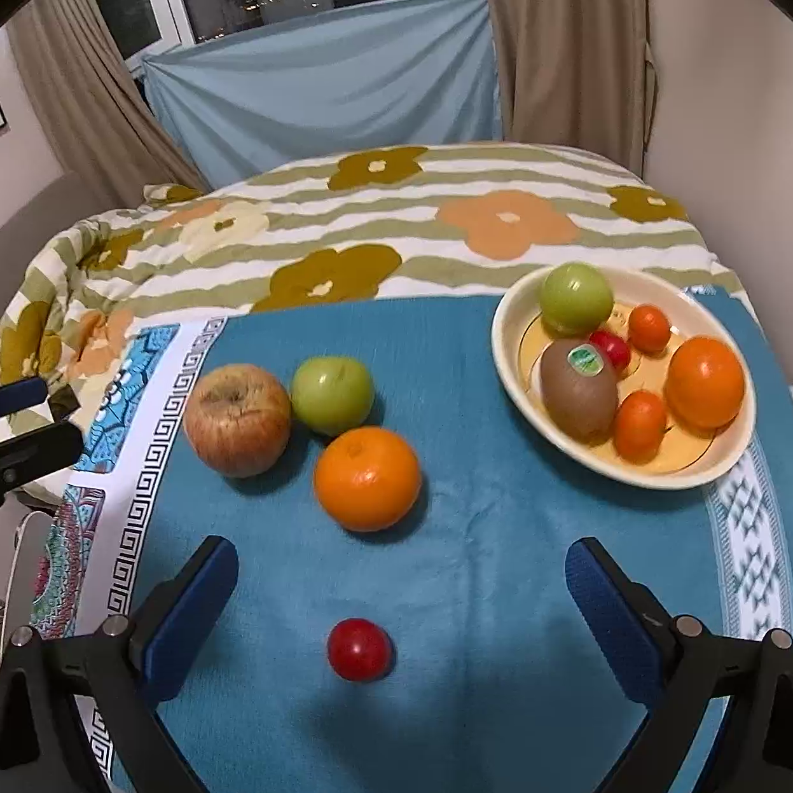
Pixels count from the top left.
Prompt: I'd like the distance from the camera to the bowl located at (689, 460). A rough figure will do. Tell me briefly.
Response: The camera sees the bowl located at (689, 460) at a depth of 0.20 metres.

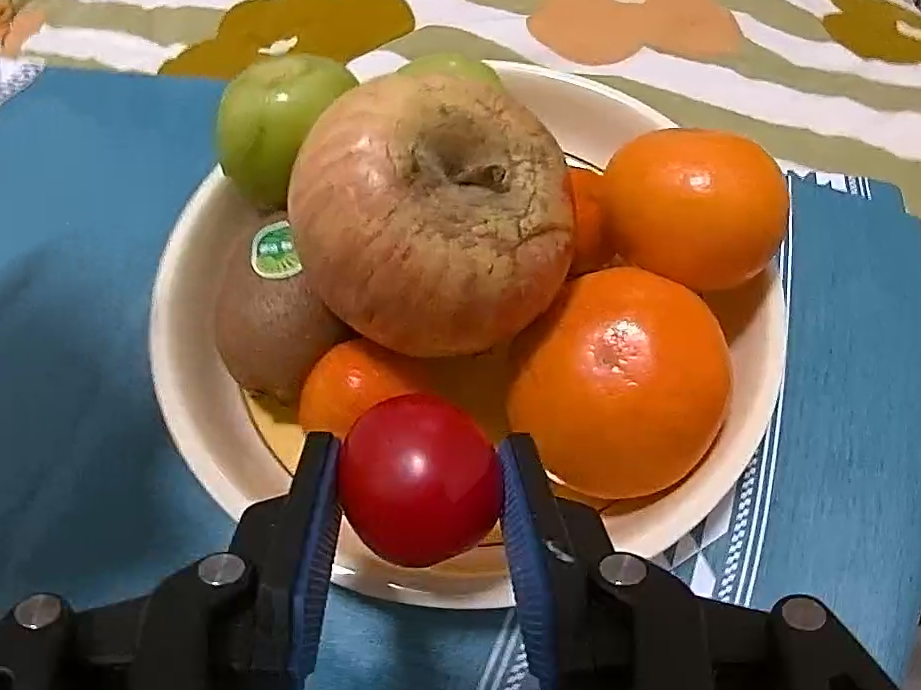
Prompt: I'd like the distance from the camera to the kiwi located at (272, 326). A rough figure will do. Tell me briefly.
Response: The camera sees the kiwi located at (272, 326) at a depth of 0.17 metres.

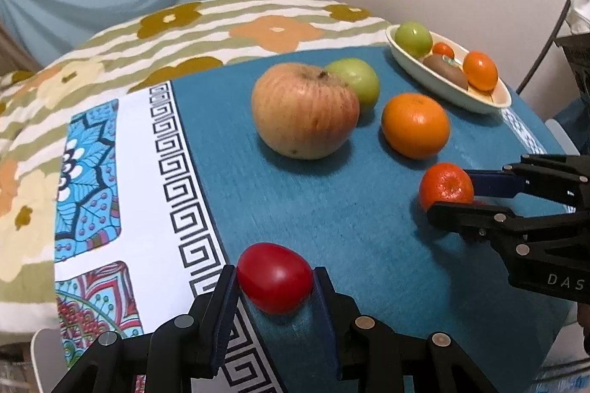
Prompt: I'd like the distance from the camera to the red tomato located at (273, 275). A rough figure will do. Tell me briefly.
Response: The camera sees the red tomato located at (273, 275) at a depth of 0.11 metres.

